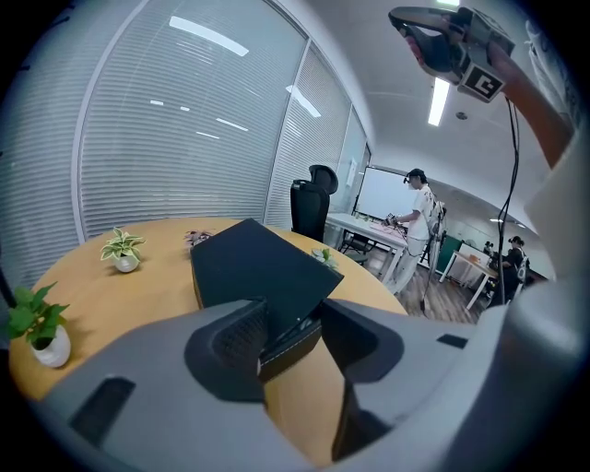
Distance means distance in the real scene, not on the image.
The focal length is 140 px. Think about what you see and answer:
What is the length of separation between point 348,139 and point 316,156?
897 millimetres

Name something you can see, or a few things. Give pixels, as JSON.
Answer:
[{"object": "lid", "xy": [253, 267]}]

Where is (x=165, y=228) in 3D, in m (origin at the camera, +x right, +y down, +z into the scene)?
(-0.501, -0.025, 0.426)

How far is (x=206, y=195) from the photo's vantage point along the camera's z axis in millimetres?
652

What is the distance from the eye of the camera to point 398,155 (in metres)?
2.636

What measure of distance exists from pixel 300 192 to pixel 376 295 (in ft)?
2.241

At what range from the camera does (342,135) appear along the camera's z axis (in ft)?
4.814

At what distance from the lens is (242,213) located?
871 millimetres

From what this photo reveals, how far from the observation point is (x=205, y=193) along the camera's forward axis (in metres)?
0.640

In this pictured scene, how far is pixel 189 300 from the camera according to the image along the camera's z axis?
0.195m

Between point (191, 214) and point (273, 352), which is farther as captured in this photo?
point (191, 214)

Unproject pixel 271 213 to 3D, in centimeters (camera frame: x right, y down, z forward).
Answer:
(-17.2, -16.4, 105.5)

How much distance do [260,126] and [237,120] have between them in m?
0.160

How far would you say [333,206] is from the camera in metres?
1.989

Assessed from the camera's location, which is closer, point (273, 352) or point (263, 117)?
point (273, 352)

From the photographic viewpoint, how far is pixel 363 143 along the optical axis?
2.152m

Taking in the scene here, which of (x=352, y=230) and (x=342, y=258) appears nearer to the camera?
(x=342, y=258)

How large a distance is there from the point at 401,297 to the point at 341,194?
1821 millimetres
